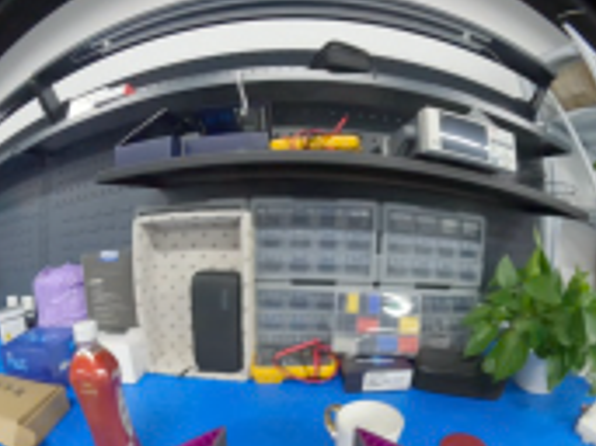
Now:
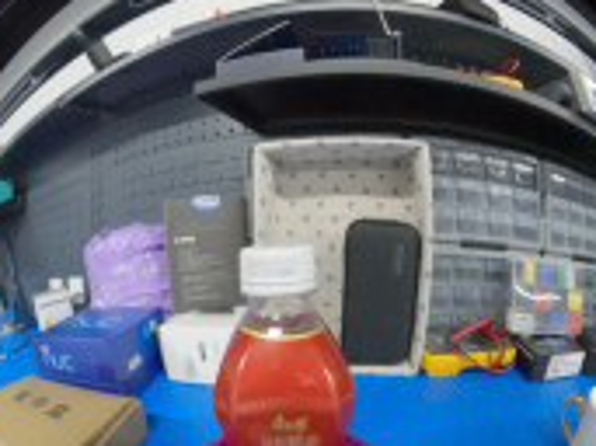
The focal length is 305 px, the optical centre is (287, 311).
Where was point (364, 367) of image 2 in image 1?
[210, 373]
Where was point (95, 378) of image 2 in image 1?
[40, 375]
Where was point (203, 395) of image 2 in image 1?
hidden
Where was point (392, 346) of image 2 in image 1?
[227, 359]
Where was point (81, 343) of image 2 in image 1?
[31, 352]
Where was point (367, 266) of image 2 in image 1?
[204, 304]
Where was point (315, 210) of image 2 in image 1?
[179, 260]
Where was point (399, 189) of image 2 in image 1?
[237, 244]
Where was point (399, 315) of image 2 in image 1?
[228, 337]
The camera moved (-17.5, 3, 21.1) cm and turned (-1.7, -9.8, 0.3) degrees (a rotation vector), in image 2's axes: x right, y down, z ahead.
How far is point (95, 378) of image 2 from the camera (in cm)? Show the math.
Same point in image 1: (40, 375)
Lens distortion: too large to triangulate
Depth ≈ 37.9 cm
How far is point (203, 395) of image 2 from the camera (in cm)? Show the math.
Same point in image 1: hidden, so can't triangulate
Depth ≈ 43.1 cm
